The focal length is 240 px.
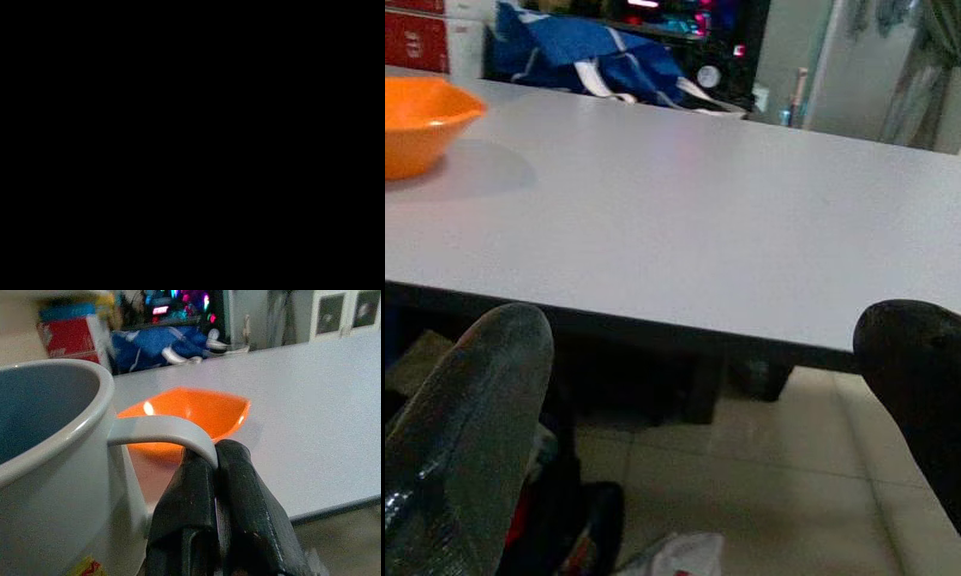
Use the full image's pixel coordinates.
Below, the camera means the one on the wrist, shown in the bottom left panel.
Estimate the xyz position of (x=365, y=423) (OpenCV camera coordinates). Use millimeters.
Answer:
(257, -13, 361)

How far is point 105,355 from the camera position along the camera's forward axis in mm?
872

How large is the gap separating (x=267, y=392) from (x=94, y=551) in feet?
1.596

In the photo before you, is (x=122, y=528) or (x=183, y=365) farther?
(x=183, y=365)

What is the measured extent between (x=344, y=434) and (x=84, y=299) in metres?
0.902

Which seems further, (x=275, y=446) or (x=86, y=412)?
(x=275, y=446)

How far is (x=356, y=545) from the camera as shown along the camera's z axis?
2.826 feet

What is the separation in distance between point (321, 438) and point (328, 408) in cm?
10.6

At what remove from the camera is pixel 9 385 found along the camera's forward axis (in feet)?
0.350

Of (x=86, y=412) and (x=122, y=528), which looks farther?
(x=122, y=528)

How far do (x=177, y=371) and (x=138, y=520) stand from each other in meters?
0.721

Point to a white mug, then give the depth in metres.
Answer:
(53,468), 0.061 metres

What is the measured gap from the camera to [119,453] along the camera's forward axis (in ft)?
0.282

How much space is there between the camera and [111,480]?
0.082m

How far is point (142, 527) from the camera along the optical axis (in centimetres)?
10.4

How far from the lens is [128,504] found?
93mm

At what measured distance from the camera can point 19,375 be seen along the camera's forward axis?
0.106 meters

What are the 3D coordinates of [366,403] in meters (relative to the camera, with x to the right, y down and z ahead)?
(0.298, -0.050, 0.417)
